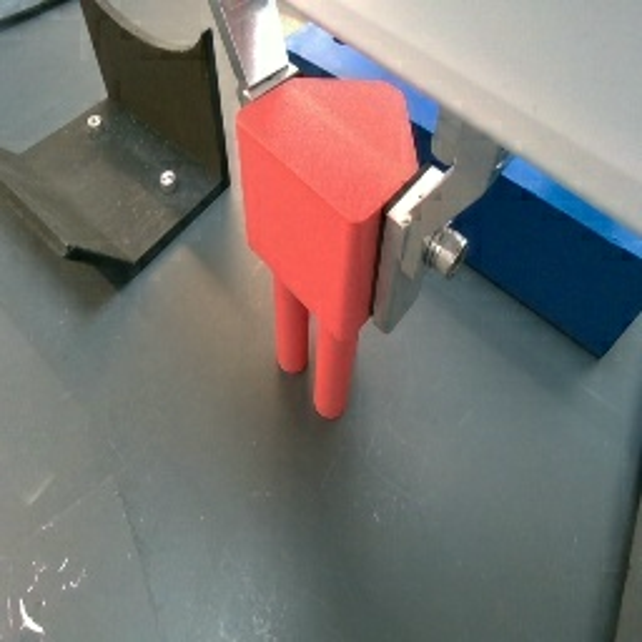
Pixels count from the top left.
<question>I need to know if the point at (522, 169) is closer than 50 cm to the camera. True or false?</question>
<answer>True</answer>
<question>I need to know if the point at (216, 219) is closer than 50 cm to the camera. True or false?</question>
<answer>True</answer>
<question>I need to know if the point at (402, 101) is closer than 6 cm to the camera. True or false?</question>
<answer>False</answer>
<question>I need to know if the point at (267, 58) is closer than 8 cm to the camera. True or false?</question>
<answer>False</answer>
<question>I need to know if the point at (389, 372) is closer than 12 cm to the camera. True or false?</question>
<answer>False</answer>
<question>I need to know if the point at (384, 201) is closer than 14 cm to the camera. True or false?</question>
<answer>True</answer>
